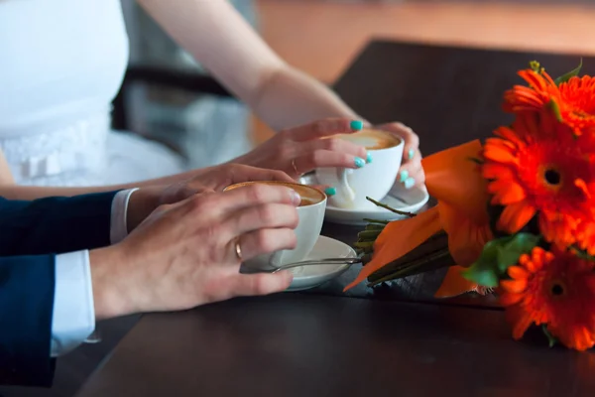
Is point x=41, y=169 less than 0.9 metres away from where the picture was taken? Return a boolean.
false
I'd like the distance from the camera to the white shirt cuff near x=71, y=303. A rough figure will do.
Maybe 0.90 metres.
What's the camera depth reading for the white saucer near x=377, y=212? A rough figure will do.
Estimated at 1.11 metres.
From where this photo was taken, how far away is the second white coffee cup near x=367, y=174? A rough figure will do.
It's roughly 1.12 metres from the lens.
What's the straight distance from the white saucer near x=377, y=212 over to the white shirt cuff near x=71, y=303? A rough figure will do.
Around 0.33 metres.
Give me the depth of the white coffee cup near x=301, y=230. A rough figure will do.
Estimated at 0.95 metres.
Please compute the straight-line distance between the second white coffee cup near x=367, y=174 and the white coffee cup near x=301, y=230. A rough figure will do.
About 0.19 metres, straight-line.
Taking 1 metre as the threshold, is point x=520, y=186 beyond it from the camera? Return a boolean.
false
